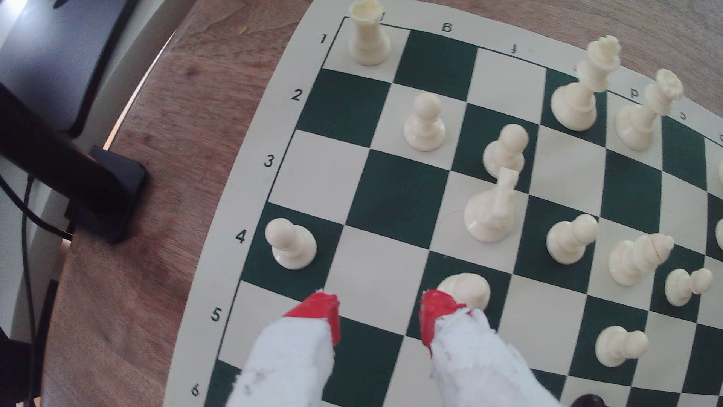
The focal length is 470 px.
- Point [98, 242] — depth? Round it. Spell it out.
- Twenty centimetres.
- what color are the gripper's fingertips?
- red
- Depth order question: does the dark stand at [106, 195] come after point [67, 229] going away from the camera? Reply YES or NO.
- NO.
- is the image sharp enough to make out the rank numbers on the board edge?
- Yes, it's a bit soft but the numbers along the edge are still readable.
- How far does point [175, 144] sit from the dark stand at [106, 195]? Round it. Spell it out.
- Five centimetres.
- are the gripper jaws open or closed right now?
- The jaws are open, with a clear gap between the two tips.
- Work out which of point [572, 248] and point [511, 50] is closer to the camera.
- Point [572, 248].
